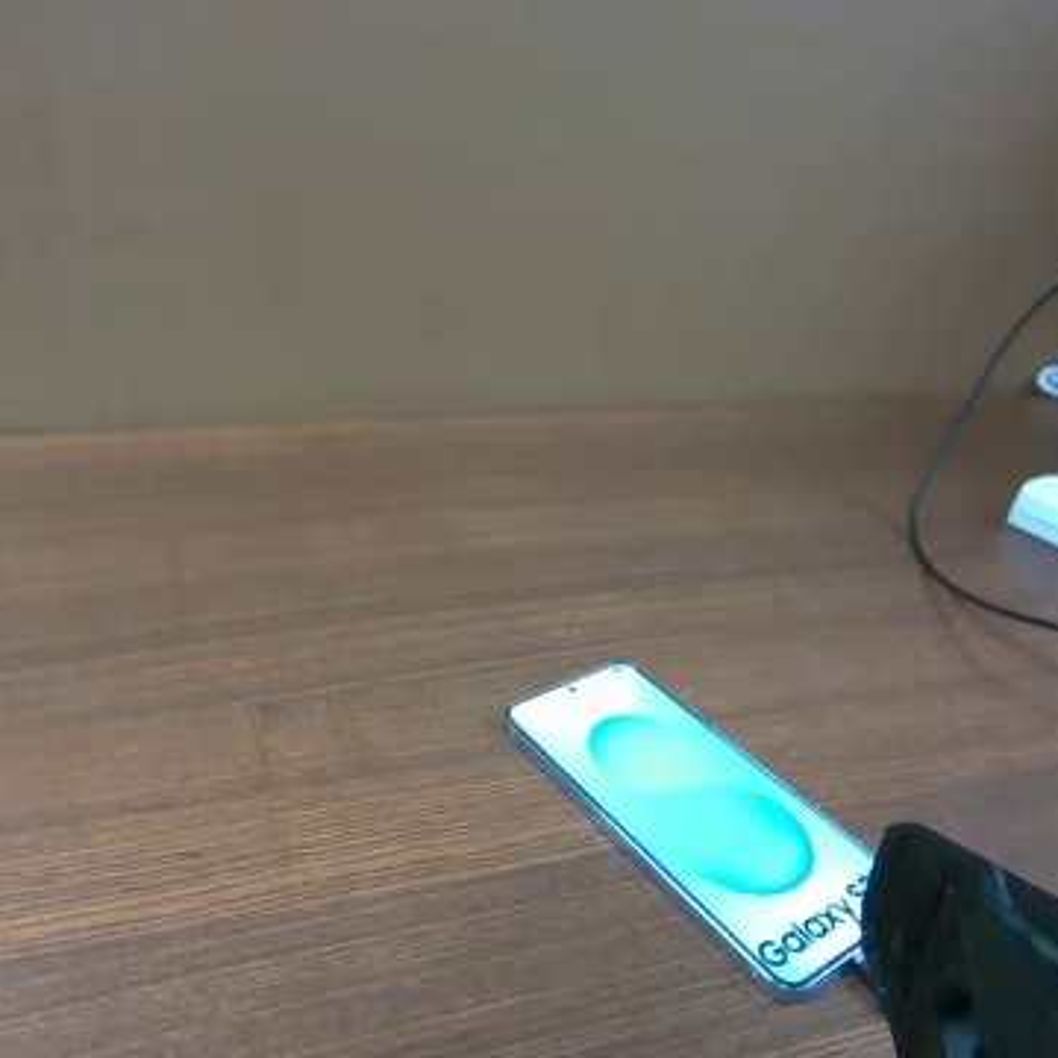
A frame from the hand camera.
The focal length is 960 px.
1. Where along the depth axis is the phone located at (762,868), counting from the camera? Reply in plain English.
It's about 0.319 meters away.
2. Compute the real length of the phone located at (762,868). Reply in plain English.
It's about 0.144 meters long.
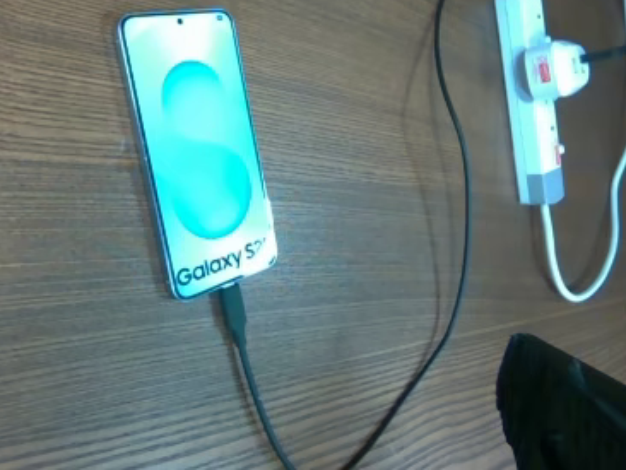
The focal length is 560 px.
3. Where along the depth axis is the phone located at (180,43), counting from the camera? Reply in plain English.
It's about 0.285 meters away.
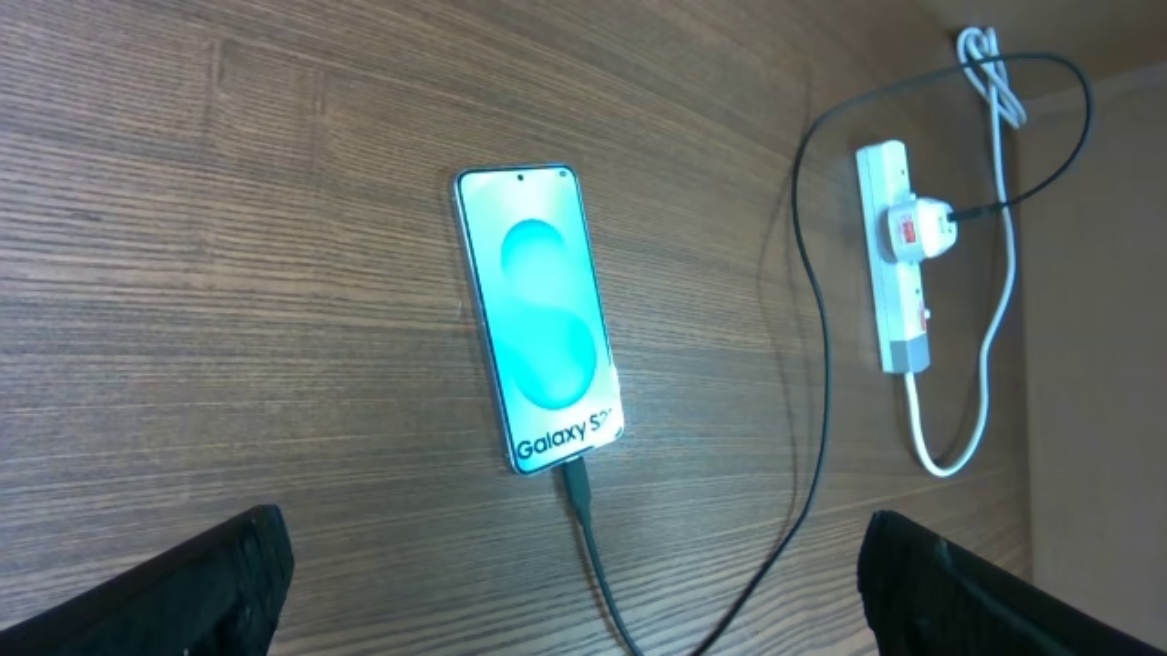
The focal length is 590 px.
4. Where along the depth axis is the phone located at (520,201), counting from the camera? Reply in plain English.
It's about 0.284 meters away.
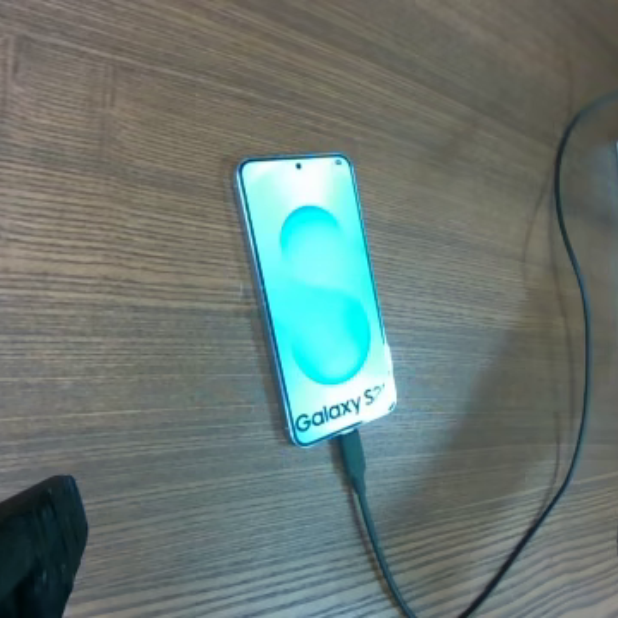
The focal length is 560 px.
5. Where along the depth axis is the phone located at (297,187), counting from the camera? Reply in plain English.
It's about 0.283 meters away.
